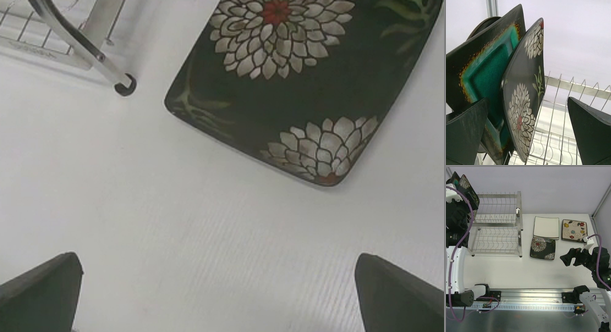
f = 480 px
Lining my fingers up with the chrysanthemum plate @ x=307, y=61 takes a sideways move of 81 millimetres to the right.
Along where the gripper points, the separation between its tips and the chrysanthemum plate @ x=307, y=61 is 294 millimetres.
